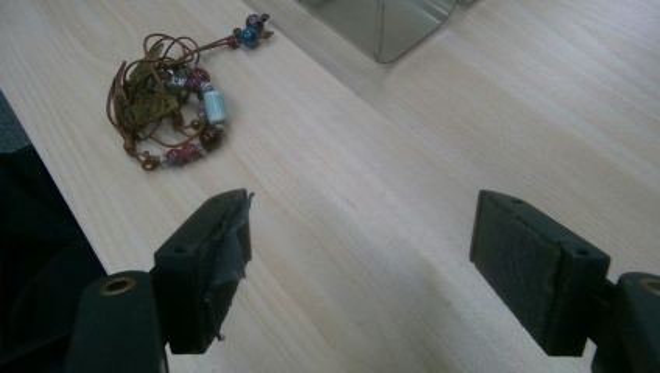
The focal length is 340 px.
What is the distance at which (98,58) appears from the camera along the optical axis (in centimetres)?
20.0

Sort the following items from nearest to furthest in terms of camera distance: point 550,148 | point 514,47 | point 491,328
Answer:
point 491,328
point 550,148
point 514,47

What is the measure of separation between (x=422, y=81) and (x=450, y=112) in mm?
22

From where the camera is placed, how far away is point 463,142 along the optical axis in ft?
0.51

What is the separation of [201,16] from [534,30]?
0.19 m

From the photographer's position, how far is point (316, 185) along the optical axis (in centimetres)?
15.3

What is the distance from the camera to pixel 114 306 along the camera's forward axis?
0.06m

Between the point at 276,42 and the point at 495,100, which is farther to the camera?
the point at 276,42

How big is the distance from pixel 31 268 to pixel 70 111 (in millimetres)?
136

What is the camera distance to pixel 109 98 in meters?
0.18

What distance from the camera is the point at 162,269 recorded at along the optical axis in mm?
64

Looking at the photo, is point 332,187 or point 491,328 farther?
point 332,187

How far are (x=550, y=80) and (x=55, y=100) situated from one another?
10.39 inches

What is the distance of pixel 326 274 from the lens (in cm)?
13.7

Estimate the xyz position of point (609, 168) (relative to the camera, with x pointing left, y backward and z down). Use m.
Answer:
(-0.119, -0.142, -0.008)

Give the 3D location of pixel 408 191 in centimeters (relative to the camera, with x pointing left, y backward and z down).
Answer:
(-3.5, -14.7, 0.2)

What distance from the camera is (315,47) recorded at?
18.4cm

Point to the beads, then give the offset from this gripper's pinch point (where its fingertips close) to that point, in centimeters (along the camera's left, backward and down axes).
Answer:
(167, 97), offset (8.9, -5.4, -5.3)
